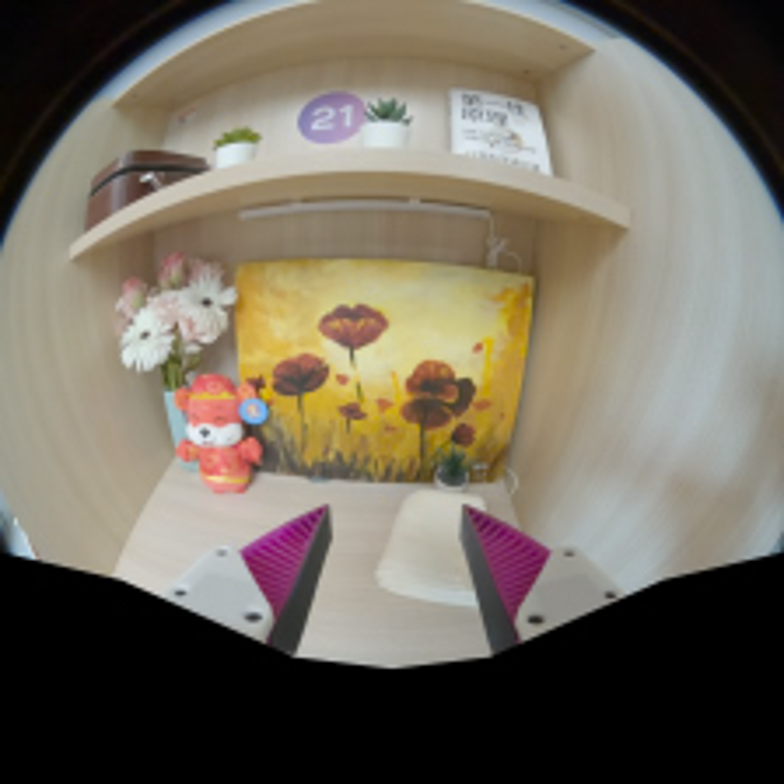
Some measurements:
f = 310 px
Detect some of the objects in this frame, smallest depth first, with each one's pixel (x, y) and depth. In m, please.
- cream plastic object: [222, 589]; 0.069 m
- cream plastic object: [568, 586]; 0.069 m
- flower bouquet: [166, 327]; 0.368 m
- cream plastic object: [421, 558]; 0.382 m
- red plush toy: [215, 411]; 0.444 m
- light blue vase: [176, 421]; 0.461 m
- yellow poppy painting: [365, 369]; 0.486 m
- small potted succulent: [453, 470]; 0.511 m

